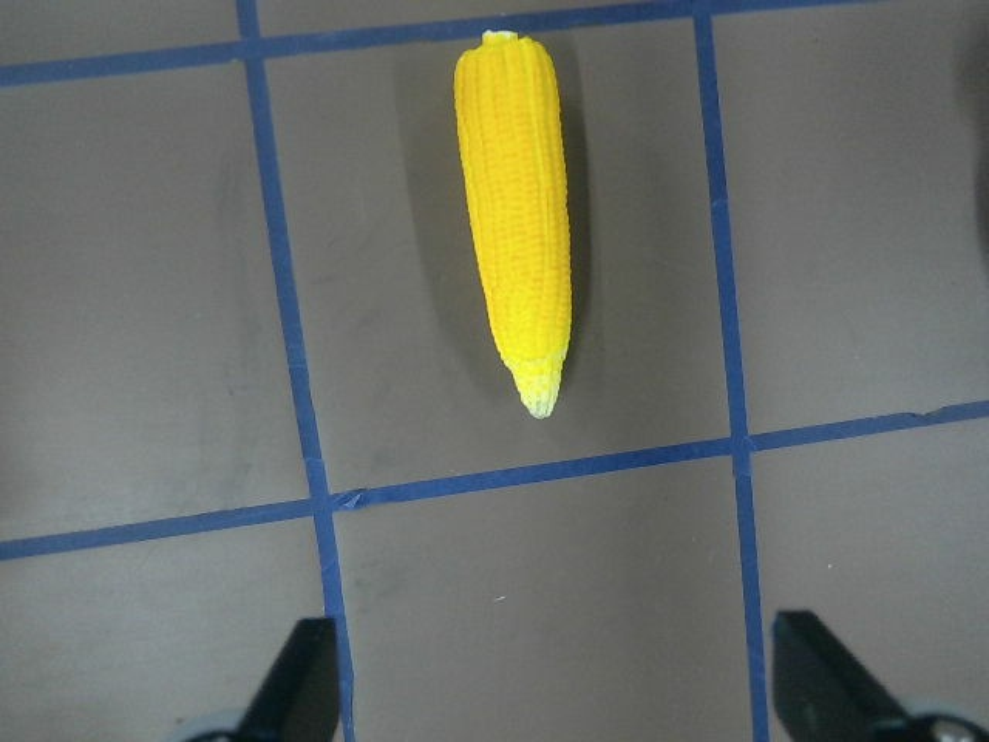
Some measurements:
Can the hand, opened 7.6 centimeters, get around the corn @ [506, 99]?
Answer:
Yes.
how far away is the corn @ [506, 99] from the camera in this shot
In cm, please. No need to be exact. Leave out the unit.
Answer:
33
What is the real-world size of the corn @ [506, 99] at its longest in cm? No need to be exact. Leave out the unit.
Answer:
19
